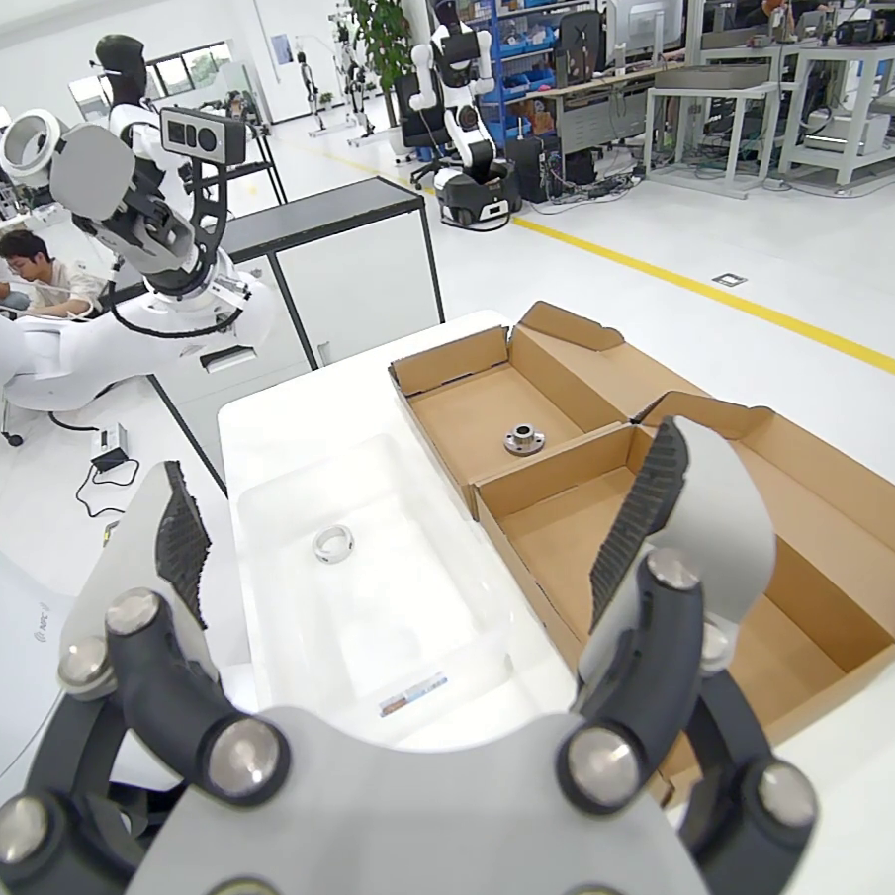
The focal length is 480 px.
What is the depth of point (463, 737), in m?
0.405
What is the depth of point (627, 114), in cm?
378.2
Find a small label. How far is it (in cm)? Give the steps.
Pixel: (437, 681)
Edges: (379, 711), (446, 677)
Apparent size = sqrt((446 - 379)^2 + (711 - 677)^2) = 75 px
Actual size ≈ 6.8 cm
Depth = focal length * actual size / apparent size = 480 * 6.8 / 75 = 43.5 cm
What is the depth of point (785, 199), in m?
3.075
